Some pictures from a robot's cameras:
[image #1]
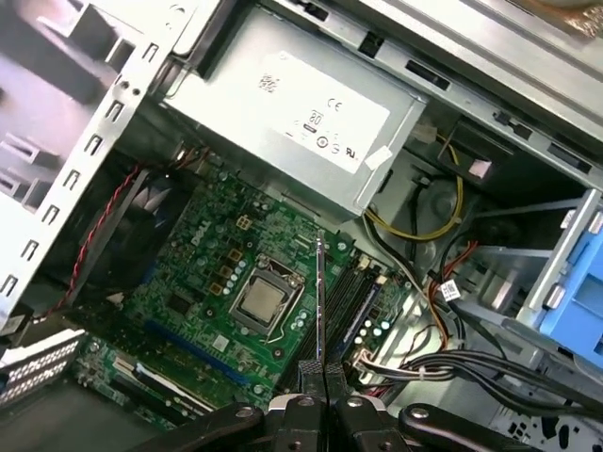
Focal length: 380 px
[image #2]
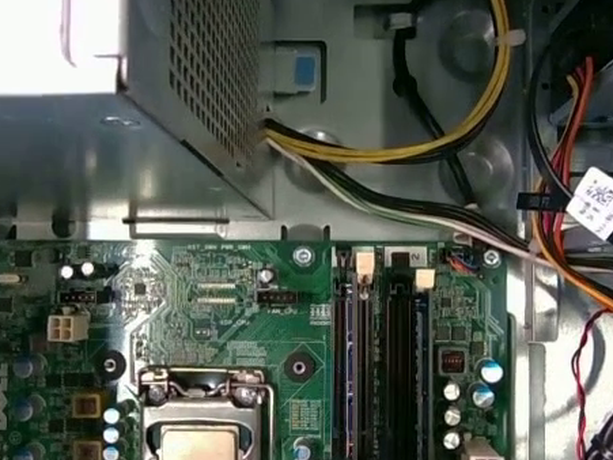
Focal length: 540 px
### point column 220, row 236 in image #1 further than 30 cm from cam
yes

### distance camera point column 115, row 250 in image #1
24.5 cm

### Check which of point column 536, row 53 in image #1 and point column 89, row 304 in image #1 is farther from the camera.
point column 89, row 304 in image #1

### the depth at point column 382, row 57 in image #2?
22.6 cm

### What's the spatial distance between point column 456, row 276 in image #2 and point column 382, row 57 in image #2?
9.5 cm

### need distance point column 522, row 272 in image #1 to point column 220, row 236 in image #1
26.1 cm

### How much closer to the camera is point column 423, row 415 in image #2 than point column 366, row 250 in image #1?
16.7 cm

